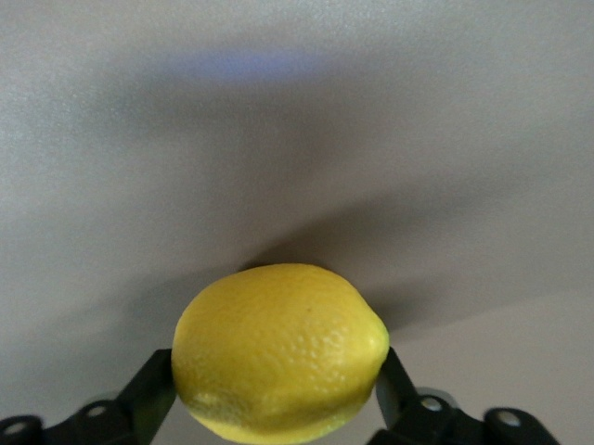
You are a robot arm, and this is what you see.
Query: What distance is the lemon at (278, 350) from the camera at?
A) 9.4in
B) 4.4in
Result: B
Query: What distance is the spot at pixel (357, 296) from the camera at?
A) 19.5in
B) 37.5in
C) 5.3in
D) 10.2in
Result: C
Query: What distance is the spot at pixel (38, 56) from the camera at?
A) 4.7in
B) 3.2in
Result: A
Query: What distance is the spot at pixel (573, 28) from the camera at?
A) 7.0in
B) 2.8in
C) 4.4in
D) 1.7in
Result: C
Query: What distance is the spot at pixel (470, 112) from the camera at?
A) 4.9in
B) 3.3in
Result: A
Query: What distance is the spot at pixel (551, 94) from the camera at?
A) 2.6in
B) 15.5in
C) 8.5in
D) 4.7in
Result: D
